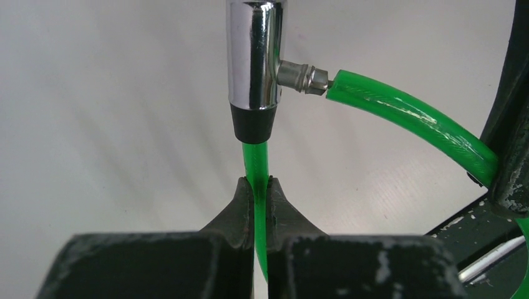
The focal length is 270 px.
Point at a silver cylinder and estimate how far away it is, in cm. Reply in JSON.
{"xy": [254, 17], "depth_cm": 8.8}
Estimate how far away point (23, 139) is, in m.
0.298
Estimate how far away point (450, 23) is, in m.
0.297
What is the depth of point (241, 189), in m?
0.120
